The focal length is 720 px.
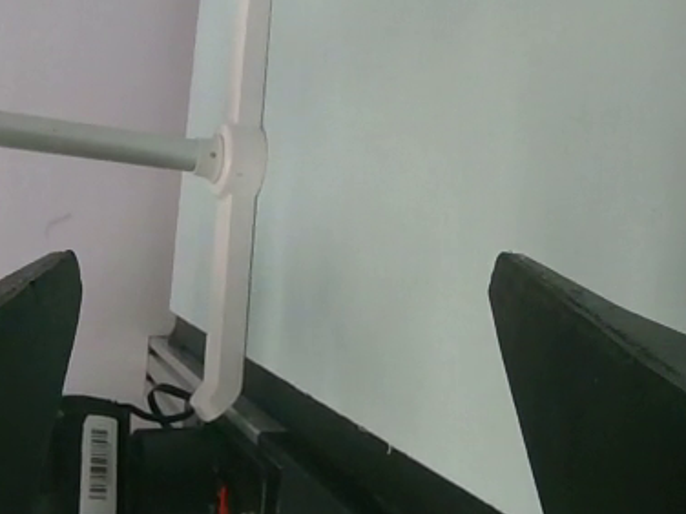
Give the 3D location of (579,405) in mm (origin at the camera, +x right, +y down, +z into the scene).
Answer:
(36, 22, 113)

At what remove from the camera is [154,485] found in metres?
0.475

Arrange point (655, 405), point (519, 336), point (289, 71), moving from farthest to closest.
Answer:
1. point (289, 71)
2. point (519, 336)
3. point (655, 405)

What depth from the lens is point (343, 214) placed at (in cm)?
39.2

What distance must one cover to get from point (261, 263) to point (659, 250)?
0.329 meters

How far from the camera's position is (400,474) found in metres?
0.327

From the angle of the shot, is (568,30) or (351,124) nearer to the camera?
(568,30)

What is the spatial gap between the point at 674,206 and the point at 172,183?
2.164ft

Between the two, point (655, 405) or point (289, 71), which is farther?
point (289, 71)

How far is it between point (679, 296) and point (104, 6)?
0.707 metres

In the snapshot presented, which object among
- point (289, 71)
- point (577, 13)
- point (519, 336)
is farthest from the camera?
point (289, 71)

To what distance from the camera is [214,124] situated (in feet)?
2.071

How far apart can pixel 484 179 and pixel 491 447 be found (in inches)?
3.93

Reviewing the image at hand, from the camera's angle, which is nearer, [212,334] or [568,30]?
[568,30]

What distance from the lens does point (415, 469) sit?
31.6 cm

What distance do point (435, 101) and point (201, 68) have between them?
1.422ft

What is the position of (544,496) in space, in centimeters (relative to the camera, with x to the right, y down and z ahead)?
(3.5, 4.1, 12.9)

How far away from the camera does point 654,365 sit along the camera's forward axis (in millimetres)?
94

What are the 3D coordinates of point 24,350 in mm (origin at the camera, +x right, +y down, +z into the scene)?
(-54, 16, 118)

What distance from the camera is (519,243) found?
0.859 ft

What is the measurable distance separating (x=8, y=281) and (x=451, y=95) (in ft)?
0.730

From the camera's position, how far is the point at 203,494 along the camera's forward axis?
49.1 centimetres

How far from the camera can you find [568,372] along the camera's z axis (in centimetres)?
11.6
